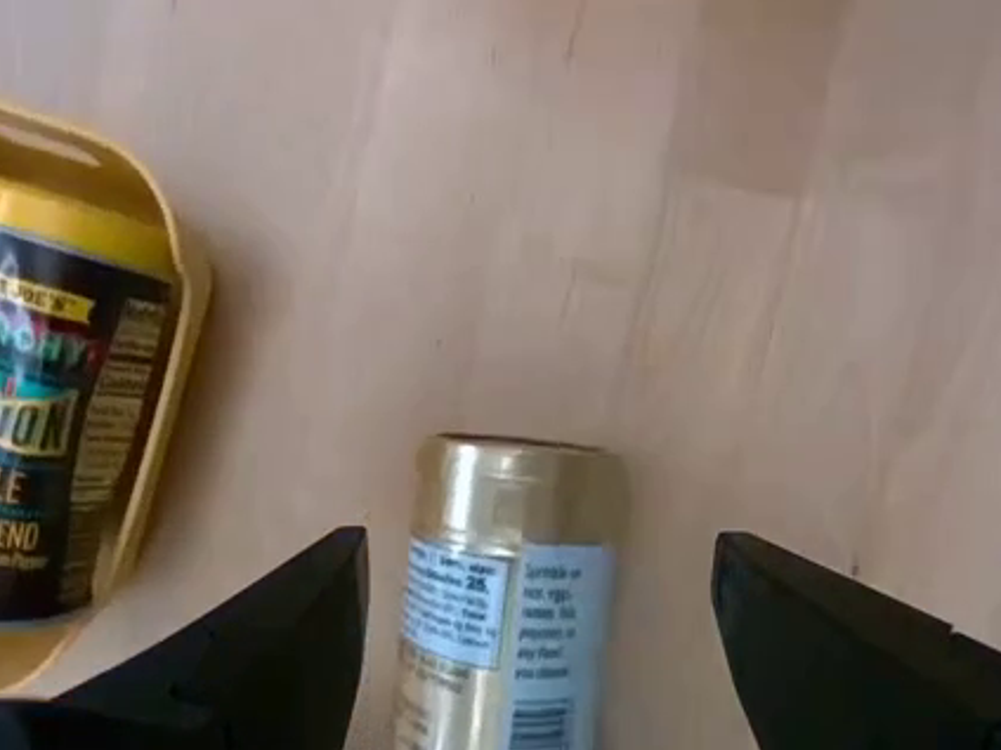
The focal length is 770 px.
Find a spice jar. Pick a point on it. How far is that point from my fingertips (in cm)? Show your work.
Where the fingertips would meet: pixel (524, 566), depth ~ 11.0 cm
Spice jar: pixel (506, 637), depth ~ 19.8 cm
Forward = object depth - fingertip depth = 19.8 - 11.0 = 8.8 cm
Right of the fingertips ~ 0.4 cm
Down from the fingertips ~ 3.4 cm
Total distance = sqrt(forward**2 + right**2 + down**2) = sqrt(8.8**2 + 0.4**2 + 3.4**2) = 9.4 cm
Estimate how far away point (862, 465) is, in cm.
25.2
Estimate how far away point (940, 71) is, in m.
0.244
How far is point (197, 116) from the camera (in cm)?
25.1
